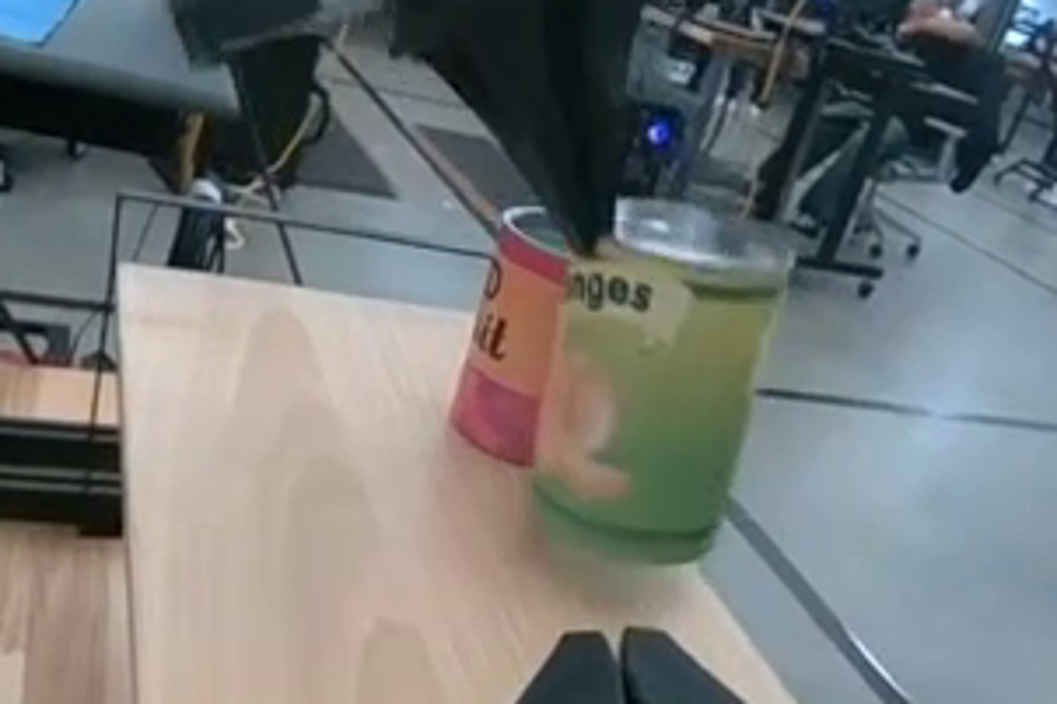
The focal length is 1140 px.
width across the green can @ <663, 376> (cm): 6.4
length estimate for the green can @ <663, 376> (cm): 10.5
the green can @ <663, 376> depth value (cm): 34.2
